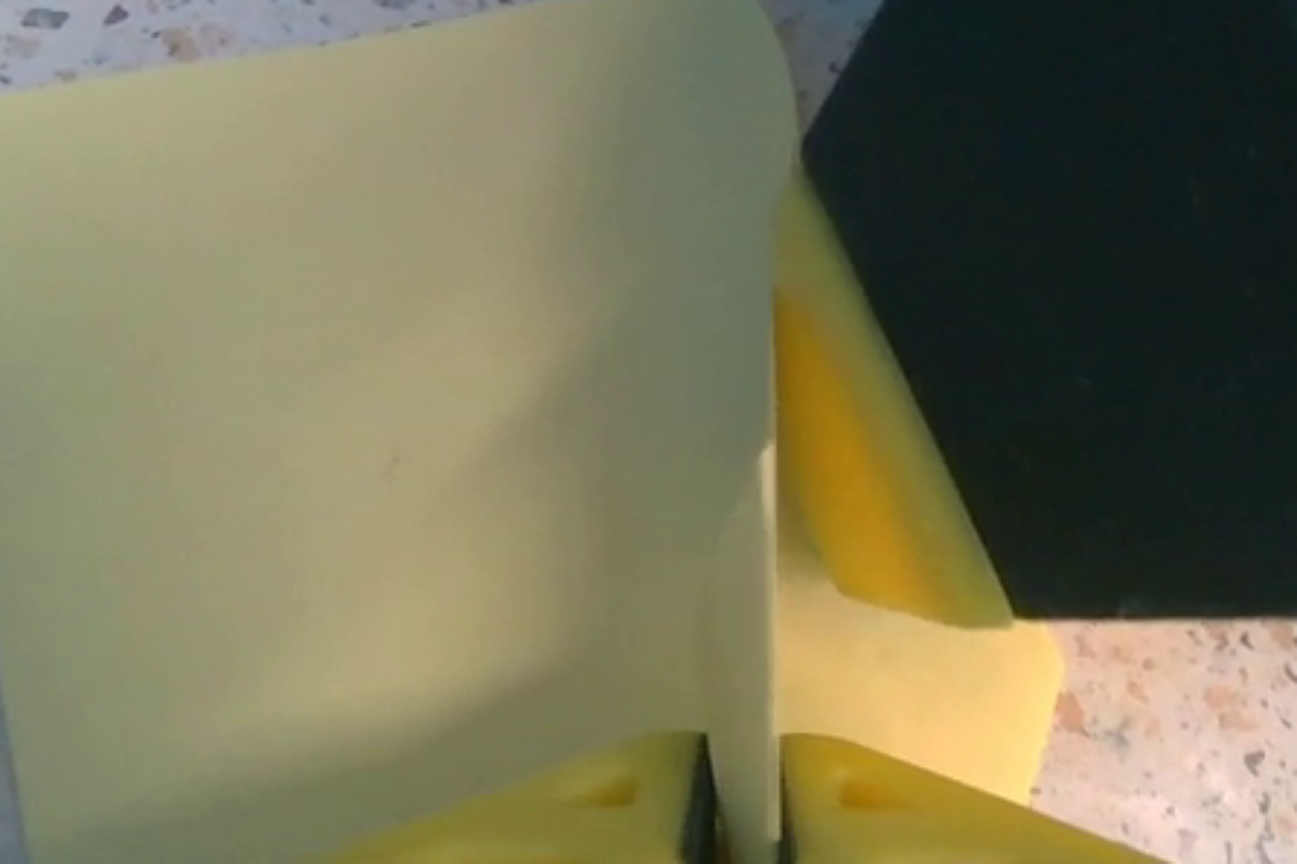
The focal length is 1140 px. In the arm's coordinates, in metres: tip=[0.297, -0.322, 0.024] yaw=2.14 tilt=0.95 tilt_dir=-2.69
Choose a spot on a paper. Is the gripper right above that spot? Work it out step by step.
Paper: at (359, 353)
Spot straight below the gripper: (739, 789)
Error right in the picture ≈ -0.039 m
Error up in the picture ≈ 0.044 m
Picture right, in the arm's axes = (cos(yaw), sin(yaw)) = (cos(2.14), sin(2.14)) = (-0.539, 0.842)
Picture up, in the arm's axes = (-sin(yaw), cos(yaw)) = (-0.842, -0.539)
Move = error right · picture right + error up · picture up = -0.039 · (-0.539, 0.842) + 0.044 · (-0.842, -0.539) = (-0.016, -0.057) m
Target = tip + move = (0.297, -0.322) + (-0.016, -0.057) = (0.281, -0.379) m
Distance to move = √((-0.016)² + (-0.057)²) = 0.059 m
Lined up (within 0.02 m)? 0.059 ≥ 0.02, so no
